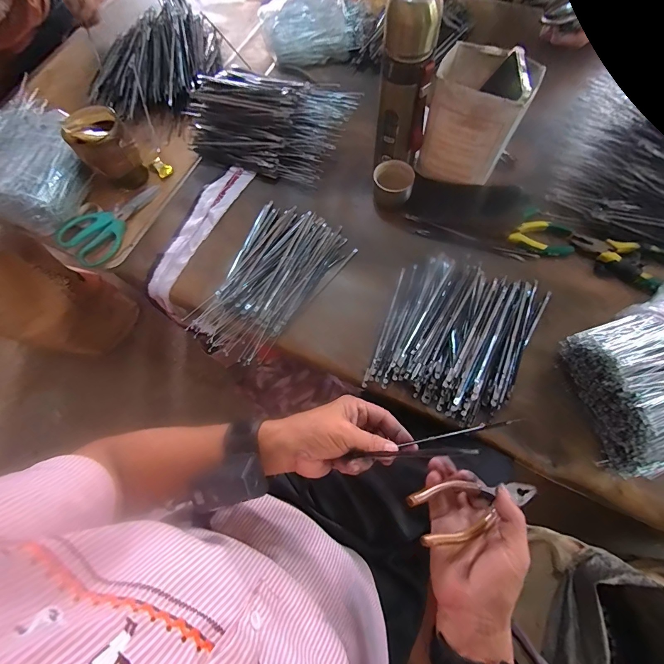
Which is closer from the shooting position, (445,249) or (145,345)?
(445,249)

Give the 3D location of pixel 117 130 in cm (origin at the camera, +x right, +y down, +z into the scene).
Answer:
(-34.2, -32.0, 53.0)

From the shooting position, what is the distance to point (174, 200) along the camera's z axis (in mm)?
597

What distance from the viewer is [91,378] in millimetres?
1171

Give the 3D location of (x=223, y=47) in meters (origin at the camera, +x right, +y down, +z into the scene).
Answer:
(-0.243, -0.640, 0.748)

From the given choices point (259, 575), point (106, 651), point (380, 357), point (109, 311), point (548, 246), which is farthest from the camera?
point (109, 311)

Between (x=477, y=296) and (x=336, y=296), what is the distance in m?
0.205

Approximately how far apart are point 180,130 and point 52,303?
63.6 cm

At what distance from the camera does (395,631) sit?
1.350 feet

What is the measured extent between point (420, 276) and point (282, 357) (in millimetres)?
578

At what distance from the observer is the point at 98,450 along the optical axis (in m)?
0.332

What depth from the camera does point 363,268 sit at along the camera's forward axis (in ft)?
1.738

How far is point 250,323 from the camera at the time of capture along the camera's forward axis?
1.610 ft

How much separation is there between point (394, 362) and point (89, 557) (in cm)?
35.2

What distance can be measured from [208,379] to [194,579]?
979mm

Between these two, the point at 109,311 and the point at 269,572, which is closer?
the point at 269,572

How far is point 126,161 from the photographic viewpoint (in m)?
0.561

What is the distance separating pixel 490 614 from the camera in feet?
0.894

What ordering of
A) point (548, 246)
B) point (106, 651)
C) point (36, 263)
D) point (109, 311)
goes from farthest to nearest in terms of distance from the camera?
point (109, 311) → point (36, 263) → point (548, 246) → point (106, 651)

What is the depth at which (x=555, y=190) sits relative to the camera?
0.527 m

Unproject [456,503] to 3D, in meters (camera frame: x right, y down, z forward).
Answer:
(0.133, 0.184, 0.357)

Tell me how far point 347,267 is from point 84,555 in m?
0.440

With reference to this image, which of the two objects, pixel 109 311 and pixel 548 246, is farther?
pixel 109 311
